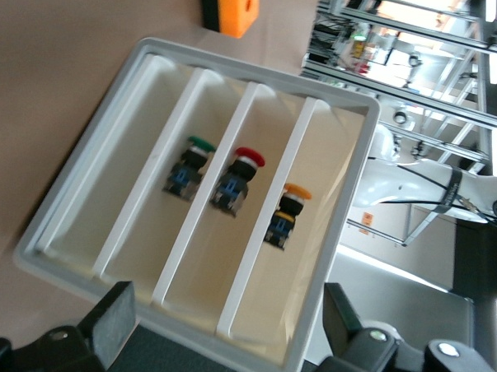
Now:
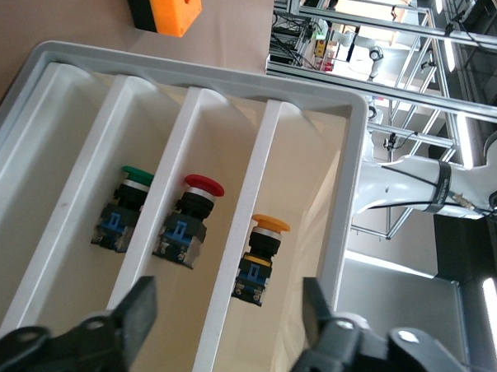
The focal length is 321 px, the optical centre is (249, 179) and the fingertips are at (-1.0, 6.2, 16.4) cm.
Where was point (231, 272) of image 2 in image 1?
[264, 223]
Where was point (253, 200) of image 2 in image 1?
[287, 172]
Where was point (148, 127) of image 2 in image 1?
[211, 108]
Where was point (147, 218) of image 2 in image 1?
[210, 177]
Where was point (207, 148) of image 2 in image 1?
[254, 129]
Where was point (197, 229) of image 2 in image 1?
[242, 187]
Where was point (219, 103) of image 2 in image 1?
[269, 95]
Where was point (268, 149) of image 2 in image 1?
[302, 134]
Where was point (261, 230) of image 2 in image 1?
[290, 195]
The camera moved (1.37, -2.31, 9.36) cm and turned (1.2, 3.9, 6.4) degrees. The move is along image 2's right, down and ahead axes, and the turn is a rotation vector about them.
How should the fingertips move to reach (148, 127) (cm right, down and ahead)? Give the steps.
In image 1: (211, 108)
Lens distortion: small
Without the rotation = (211, 108) rotated by (-1.2, -3.9, -6.4) degrees = (181, 120)
Shift in x = 181 - 148 = 33 px
Pixels from centre = 181 - 249 = -68 px
Depth = (focal length * move right - pixels from centre * move ahead) / shift = (321 * 1.37 - (-68) * 9.36) / 33 = (439.77 - (-636.48)) / 33 = 1076.25 / 33 = 32.6 cm
Right of the camera = (x - centre x) * depth / focal length = (148 - 249) * 32.6 / 321 = -10.3 cm
Down from the camera = (y - centre y) * depth / focal length = (127 - 179) * 32.6 / 321 = -5.3 cm
Offset = (right, down, depth) - fingertips = (-10.3, -5.3, 32.6) - (-1.0, 6.2, 16.4) = (-9.3, -11.5, 16.2) cm
Between the fingers? no
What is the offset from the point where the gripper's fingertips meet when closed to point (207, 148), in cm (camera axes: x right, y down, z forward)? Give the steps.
In image 1: (254, 129)
Lens distortion: small
Without the rotation = (254, 129) rotated by (-1.2, -3.9, -6.4) degrees = (227, 137)
Shift in x = 227 - 207 = 20 px
Pixels from centre = 227 - 249 = -22 px
Depth = (focal length * move right - pixels from centre * move ahead) / shift = (321 * 1.37 - (-22) * 9.36) / 20 = (439.77 - (-205.92)) / 20 = 645.69 / 20 = 32.3 cm
Right of the camera = (x - centre x) * depth / focal length = (207 - 249) * 32.3 / 321 = -4.2 cm
Down from the camera = (y - centre y) * depth / focal length = (148 - 179) * 32.3 / 321 = -3.1 cm
Offset = (right, down, depth) - fingertips = (-4.2, -3.1, 32.3) - (-1.0, 6.2, 16.4) = (-3.2, -9.3, 15.9) cm
Between the fingers? no
